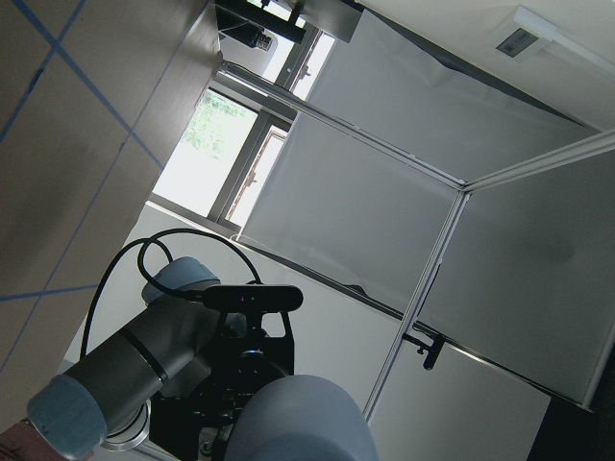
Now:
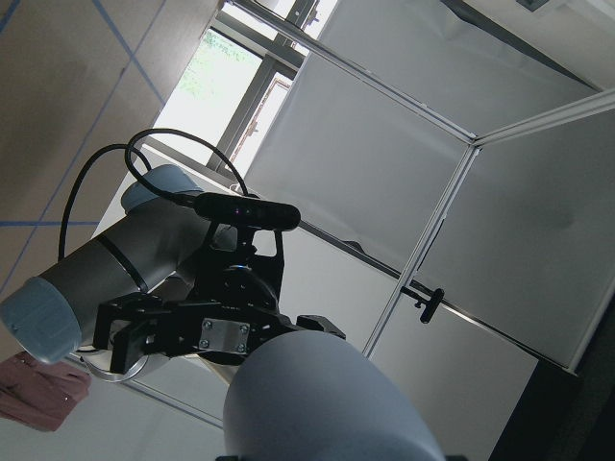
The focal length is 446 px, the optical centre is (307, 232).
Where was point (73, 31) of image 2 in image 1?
[74, 118]
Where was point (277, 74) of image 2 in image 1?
[272, 127]
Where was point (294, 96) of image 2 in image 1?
[289, 148]
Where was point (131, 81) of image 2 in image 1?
[130, 153]
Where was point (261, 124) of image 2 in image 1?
[259, 174]
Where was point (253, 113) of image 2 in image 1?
[251, 164]
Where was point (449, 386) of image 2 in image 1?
[461, 430]
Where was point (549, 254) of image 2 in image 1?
[552, 289]
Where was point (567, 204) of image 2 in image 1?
[565, 237]
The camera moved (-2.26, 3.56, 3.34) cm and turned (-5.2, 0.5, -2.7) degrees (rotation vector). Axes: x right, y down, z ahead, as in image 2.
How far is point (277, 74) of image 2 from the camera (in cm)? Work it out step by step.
Same point in image 1: (272, 127)
Lens distortion: small
With the camera's turn undone = (272, 127) rotated by (5.2, -0.5, 2.7) degrees = (273, 81)
Shift in y = 81 - 74 = 7 px, too small to triangulate
Depth ~ 296.4 cm
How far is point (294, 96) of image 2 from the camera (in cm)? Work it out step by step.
Same point in image 1: (289, 148)
Lens distortion: small
With the camera's turn undone = (289, 148) rotated by (5.2, -0.5, 2.7) degrees = (290, 104)
Shift in y = 104 - 96 = 8 px, too small to triangulate
Depth ~ 280.0 cm
